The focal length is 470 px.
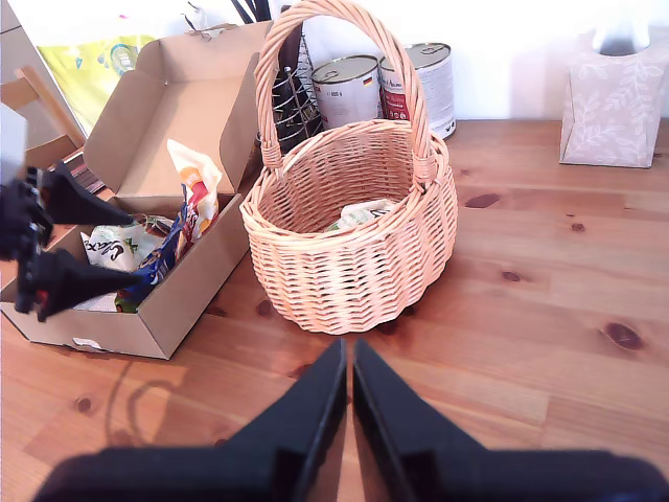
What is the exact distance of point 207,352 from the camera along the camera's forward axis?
0.467 m

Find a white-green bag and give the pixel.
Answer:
[360, 215]

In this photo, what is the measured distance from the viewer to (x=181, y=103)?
694mm

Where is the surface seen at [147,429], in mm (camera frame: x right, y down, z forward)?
(-167, 151, 410)

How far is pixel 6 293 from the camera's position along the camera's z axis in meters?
0.514

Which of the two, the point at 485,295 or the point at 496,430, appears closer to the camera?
the point at 496,430

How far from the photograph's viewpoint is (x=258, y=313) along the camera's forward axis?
1.627ft

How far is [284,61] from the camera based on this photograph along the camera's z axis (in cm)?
66.2

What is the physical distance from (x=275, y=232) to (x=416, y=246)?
0.392 feet

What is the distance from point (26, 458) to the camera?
41.0 centimetres

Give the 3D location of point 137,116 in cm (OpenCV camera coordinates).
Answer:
(-28.8, -19.3, 67.0)

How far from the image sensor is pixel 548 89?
0.676 metres

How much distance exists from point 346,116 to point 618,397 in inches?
19.98

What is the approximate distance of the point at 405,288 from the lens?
41.8 cm

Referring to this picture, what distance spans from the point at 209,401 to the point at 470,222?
336 mm

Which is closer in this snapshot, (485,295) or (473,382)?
(473,382)

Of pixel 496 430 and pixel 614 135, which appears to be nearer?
pixel 496 430

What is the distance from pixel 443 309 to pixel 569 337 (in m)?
0.107
